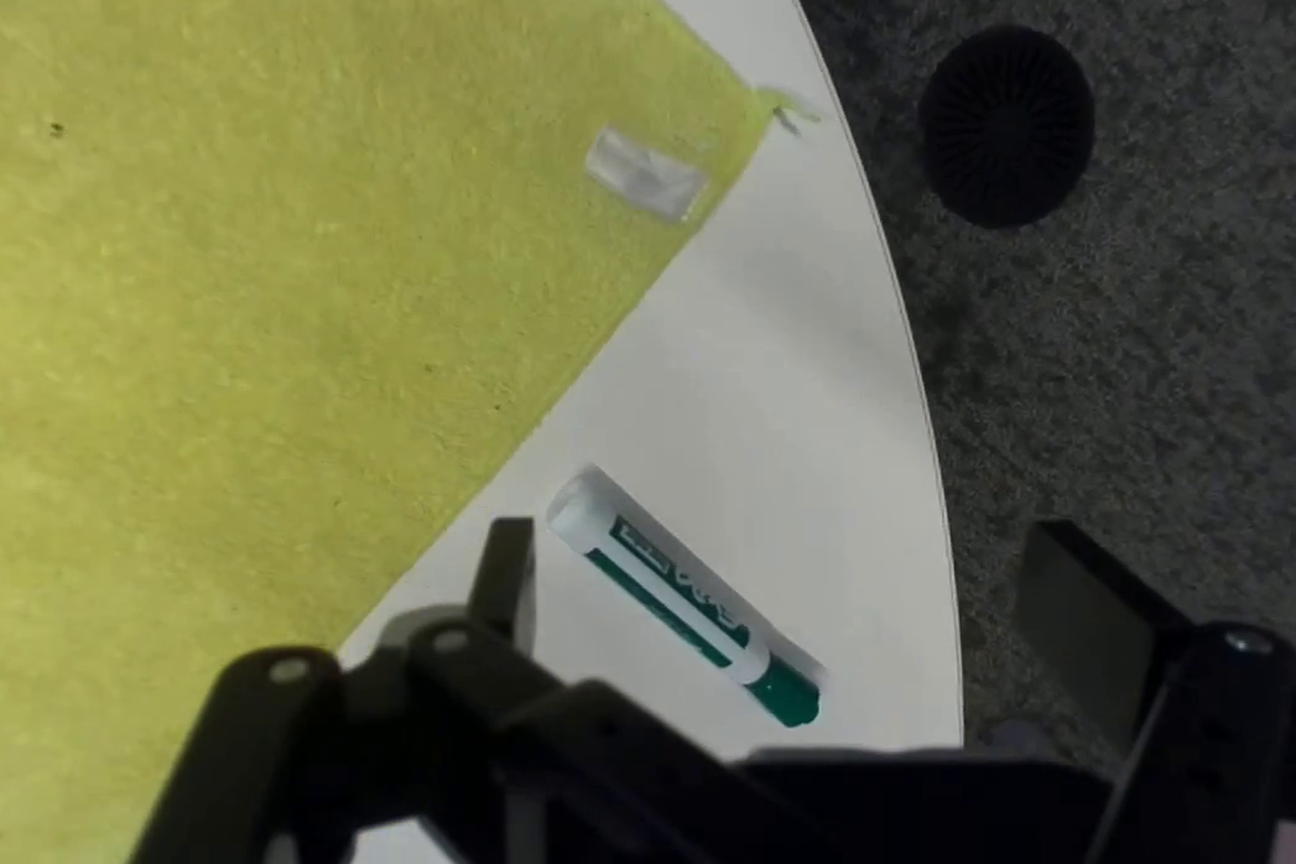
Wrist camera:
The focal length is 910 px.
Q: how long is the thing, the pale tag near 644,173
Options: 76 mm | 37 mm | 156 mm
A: 37 mm
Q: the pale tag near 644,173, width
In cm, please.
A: 1.9 cm.
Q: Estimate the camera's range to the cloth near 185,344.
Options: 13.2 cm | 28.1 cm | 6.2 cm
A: 28.1 cm
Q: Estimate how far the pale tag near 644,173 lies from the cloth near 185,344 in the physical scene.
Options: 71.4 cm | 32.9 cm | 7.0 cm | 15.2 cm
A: 15.2 cm
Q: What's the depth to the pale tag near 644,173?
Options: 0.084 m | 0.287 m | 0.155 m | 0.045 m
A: 0.287 m
